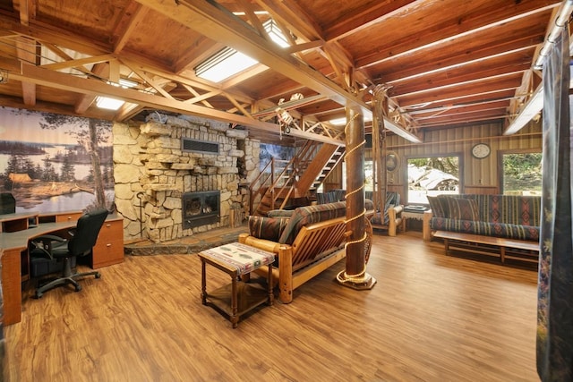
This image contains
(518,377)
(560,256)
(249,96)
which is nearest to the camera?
(560,256)

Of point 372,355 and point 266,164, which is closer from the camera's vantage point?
point 372,355

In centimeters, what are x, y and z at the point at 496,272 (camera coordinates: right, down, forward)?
(327, 127, 355)

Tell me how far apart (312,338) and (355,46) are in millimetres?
3082

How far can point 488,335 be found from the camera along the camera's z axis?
6.99 ft

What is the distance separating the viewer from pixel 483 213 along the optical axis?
4766 millimetres

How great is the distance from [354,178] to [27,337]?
12.3 ft

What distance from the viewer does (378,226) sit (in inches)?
236

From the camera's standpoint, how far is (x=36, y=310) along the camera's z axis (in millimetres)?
2520

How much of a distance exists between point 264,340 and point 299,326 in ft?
1.26

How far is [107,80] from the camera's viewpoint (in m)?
2.53

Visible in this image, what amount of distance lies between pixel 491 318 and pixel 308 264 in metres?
2.03

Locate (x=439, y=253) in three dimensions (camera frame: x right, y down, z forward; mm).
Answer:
(2969, 1219, 4434)

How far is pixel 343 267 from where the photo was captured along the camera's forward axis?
12.4 feet

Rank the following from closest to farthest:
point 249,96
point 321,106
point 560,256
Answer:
point 560,256
point 249,96
point 321,106

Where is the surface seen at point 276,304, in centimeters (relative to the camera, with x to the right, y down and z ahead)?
(-12, 134, 268)

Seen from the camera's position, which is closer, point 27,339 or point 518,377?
point 518,377

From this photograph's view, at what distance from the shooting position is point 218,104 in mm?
4691

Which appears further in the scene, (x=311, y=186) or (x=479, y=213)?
(x=311, y=186)

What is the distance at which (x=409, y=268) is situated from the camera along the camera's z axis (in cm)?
370

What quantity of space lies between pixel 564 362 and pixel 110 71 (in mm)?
4400

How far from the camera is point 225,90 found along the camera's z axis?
366 centimetres

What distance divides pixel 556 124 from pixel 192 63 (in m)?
3.27
